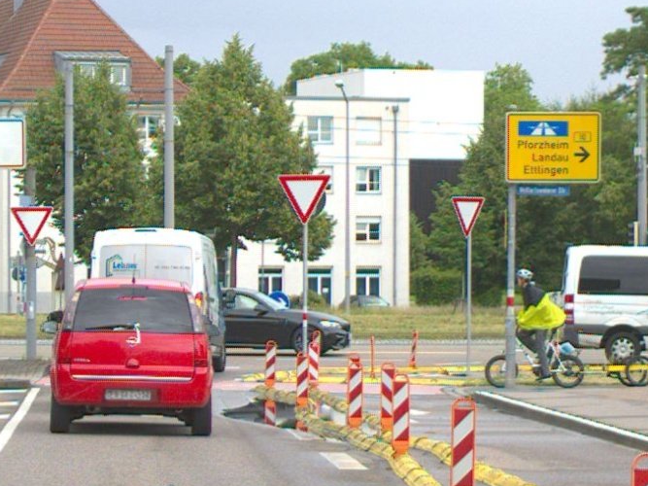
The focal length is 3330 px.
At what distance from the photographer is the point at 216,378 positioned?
33743 mm

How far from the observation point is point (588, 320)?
54093 mm

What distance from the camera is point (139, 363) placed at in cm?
3367

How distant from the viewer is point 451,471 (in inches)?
1023
